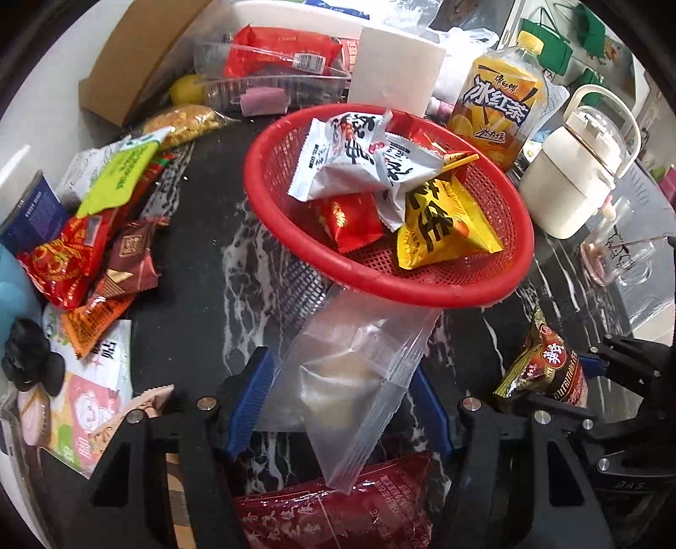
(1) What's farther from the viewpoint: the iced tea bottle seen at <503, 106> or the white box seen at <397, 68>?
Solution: The iced tea bottle
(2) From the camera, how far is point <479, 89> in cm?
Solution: 18.8 cm
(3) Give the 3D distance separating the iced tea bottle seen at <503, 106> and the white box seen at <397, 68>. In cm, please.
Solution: 13.6 cm
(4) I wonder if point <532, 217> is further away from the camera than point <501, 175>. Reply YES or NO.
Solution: YES
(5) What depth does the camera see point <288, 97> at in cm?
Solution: 24.9 cm
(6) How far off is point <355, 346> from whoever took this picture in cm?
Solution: 9.6 cm
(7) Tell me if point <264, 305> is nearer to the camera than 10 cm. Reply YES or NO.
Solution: NO
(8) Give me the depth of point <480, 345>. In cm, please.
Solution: 14.9 cm
